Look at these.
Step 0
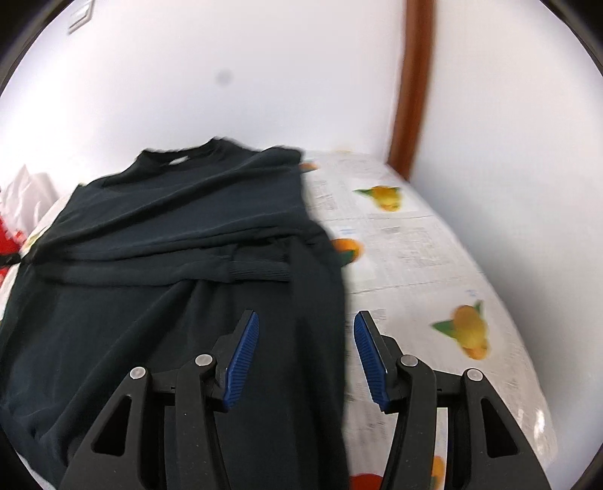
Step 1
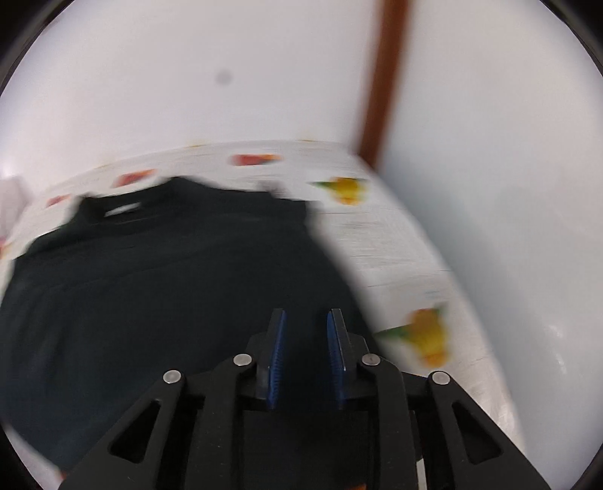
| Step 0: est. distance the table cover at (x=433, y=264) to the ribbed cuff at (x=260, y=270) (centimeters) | 20.4 |
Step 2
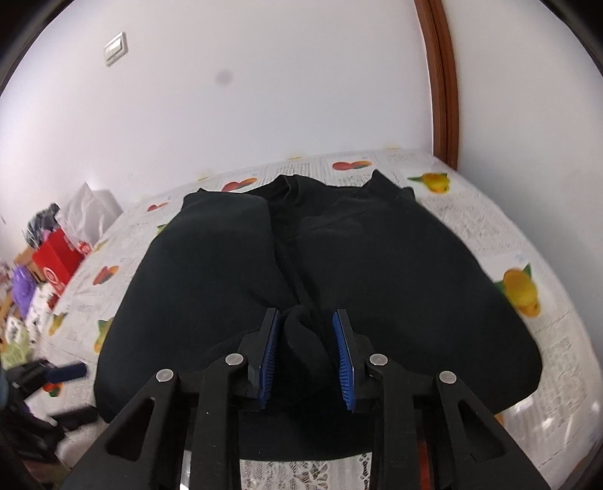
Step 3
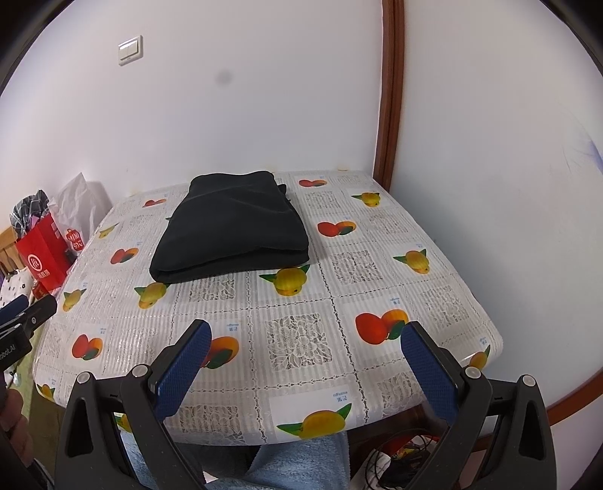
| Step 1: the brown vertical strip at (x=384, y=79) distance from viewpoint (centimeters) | 40.3 |
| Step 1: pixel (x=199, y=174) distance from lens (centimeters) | 34.9 |
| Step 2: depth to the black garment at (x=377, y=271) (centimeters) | 19.5 |
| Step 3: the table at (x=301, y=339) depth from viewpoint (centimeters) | 29.9 |
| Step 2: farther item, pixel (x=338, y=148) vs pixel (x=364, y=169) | pixel (x=338, y=148) |
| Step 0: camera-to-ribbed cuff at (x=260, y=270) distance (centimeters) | 21.9 |
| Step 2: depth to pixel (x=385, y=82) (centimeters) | 44.1 |
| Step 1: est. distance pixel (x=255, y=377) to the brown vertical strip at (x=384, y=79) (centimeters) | 58.1 |
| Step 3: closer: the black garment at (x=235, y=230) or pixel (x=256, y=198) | black garment at (x=235, y=230) |
